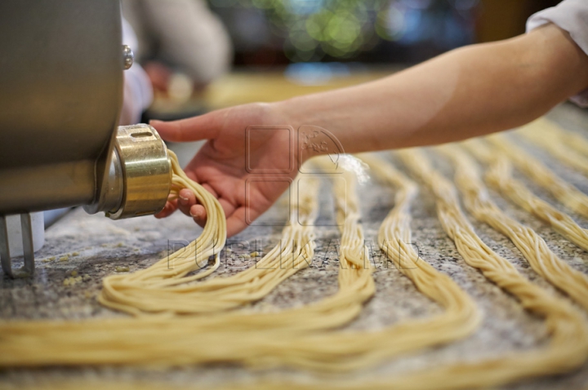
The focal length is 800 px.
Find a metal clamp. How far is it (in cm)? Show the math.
Pixel: (135, 175)
Edge pixels: (122, 218), (150, 126)
Span in pixels = √((150 − 122)² + (218 − 126)²) = 96 px
Real span ≈ 9.0 cm
Distance from the camera = focal length × real span / span in pixels = 800 × 9.0 / 96 = 75.0 cm
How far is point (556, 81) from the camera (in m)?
0.88
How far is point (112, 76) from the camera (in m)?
0.68
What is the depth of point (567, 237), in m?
0.83
